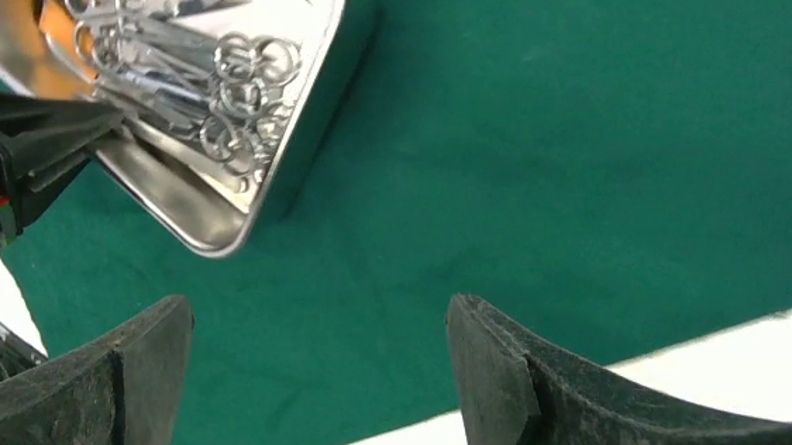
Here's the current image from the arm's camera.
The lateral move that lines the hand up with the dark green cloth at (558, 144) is 9.9 centimetres to the right.
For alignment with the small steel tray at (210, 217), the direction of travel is left.
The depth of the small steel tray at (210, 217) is 29.2 centimetres.
